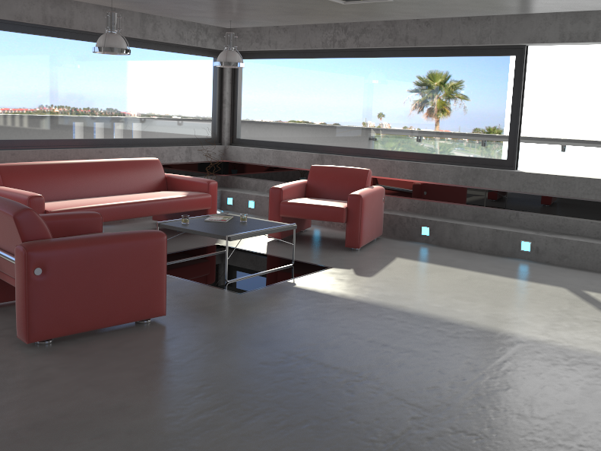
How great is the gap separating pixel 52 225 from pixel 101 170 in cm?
280

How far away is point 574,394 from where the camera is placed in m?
3.96

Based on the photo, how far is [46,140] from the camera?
839cm

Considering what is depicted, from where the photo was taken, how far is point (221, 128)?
10823 millimetres

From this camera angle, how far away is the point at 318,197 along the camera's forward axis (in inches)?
338

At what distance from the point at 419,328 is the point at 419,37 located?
189 inches

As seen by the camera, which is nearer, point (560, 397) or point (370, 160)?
point (560, 397)

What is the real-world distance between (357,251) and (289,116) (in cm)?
325

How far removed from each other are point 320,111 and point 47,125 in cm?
377

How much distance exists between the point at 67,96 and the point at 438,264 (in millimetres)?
5100

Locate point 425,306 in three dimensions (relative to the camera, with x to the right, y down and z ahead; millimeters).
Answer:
(1047, 678, 5637)

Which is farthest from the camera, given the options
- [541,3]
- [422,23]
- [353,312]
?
[422,23]

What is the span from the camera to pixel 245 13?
24.9 ft

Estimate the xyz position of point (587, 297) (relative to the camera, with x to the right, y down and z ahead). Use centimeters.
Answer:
(262, 66, 614)

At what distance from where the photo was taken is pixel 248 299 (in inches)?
222

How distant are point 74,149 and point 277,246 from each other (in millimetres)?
2979

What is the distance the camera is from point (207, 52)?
10378 millimetres

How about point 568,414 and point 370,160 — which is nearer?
point 568,414

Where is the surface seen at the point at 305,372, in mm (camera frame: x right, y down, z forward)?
(33, 893, 4132)

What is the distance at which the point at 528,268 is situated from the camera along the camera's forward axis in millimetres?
7230

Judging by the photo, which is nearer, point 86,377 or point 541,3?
point 86,377

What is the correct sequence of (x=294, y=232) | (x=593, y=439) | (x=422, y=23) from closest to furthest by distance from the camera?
(x=593, y=439) → (x=294, y=232) → (x=422, y=23)

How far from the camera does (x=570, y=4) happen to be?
6112 millimetres
